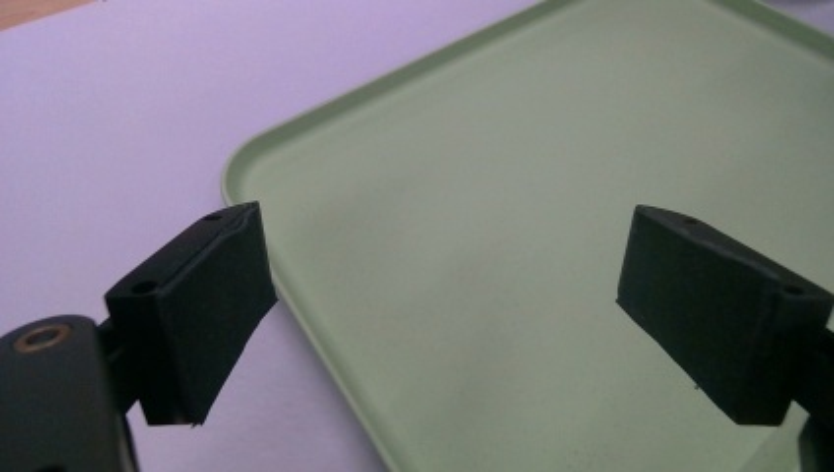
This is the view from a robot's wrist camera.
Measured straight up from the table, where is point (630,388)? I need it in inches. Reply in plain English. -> Point (630,388) is 0 in above the table.
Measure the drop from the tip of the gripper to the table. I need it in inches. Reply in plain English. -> The tool tip's height over the table is 3 in.
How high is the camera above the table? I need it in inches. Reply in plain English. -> The lens's height over the table is 7 in.
